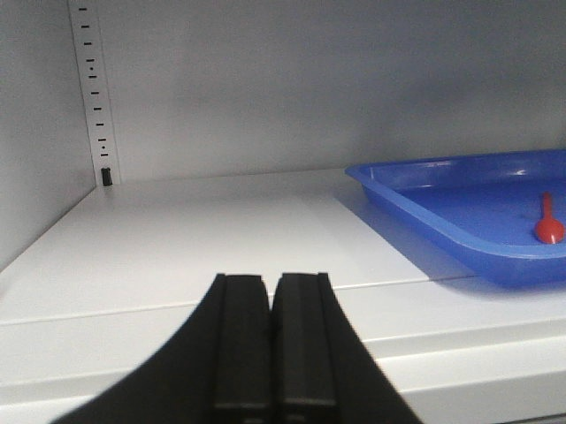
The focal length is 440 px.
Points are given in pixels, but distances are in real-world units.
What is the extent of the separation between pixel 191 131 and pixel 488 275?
0.426m

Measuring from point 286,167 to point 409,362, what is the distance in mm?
433

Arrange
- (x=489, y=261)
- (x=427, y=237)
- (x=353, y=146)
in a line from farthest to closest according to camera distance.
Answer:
(x=353, y=146) → (x=427, y=237) → (x=489, y=261)

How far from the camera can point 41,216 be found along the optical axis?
0.404 meters

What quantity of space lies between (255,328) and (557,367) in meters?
0.177

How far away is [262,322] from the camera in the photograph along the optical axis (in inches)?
3.72

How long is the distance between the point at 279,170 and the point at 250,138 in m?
0.062

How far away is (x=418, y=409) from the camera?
190 millimetres

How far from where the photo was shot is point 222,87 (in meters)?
0.579

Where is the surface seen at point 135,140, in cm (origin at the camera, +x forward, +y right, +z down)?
(58.0, -18.1, -7.0)

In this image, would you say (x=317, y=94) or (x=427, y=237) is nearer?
(x=427, y=237)

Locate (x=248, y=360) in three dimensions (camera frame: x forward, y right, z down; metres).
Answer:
(0.082, -0.004, 0.032)

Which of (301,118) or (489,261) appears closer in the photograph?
(489,261)

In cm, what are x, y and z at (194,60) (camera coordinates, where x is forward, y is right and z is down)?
(56.5, -10.1, -17.1)

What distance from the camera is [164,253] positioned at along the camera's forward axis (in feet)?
1.105

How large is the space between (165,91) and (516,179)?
43.5 centimetres

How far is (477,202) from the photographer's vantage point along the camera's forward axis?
0.421 metres

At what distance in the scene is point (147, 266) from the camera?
315 millimetres

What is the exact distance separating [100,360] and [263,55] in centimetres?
45.5

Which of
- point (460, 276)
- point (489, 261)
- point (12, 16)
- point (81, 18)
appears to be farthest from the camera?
point (81, 18)

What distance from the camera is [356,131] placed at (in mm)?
620

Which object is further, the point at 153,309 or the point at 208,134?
the point at 208,134

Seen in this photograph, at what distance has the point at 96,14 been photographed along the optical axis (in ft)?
1.762
